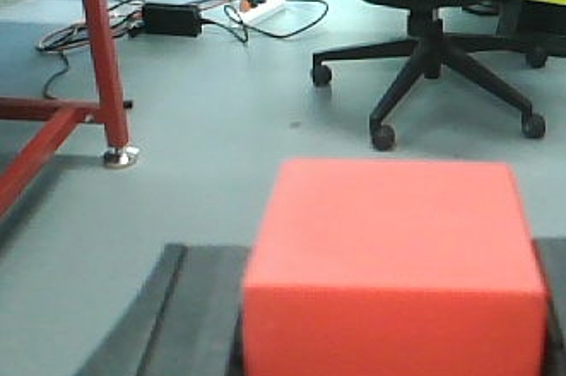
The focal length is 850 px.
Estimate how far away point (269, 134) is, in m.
2.023
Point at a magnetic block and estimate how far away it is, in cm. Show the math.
Location: (395, 293)
Edge pixels: (243, 333), (544, 333)
Size in the image = 544 − 243 = 301 px
Physical size ≈ 3.0 cm
Depth = focal length × physical size / size in the image = 850 × 3.0 / 301 = 8.5 cm
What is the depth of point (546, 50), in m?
2.342
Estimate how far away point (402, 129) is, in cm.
204.1
